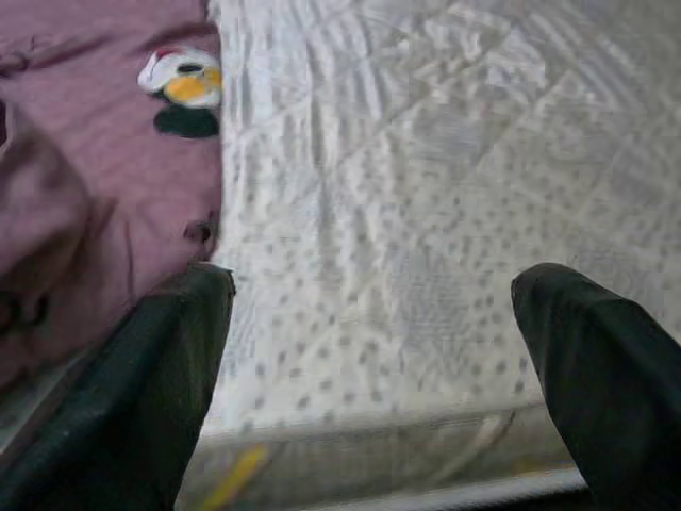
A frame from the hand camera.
Need depth of the spot at (441,241) from the camera.
[A] 13.7 in [B] 4.0 in [C] 7.4 in [D] 2.2 in
A

camera distance: the spot at (283,344) less than the spot at (151,331)?
[A] No [B] Yes
A

The spot at (435,58) is how far from the camera?
[A] 20.5 in [B] 33.8 in
A

how far away is the spot at (426,268) from the camera in this shot
[A] 1.3 in [B] 2.9 in [C] 6.1 in [D] 13.1 in
D

Find out if the spot at (229,59) is farther than 30 in from the camera
[A] Yes [B] No
B

Distance of the spot at (245,116) relative to the spot at (151,331)?
[A] 15.6 in [B] 7.4 in
A

What distance separates the spot at (245,116) from the camera?
[A] 16.9 in [B] 10.8 in
A

Please compute the straight-line distance between the spot at (426,268) and the spot at (441,241).
[A] 2.3 in [B] 0.7 in [C] 0.4 in [D] 1.2 in
D

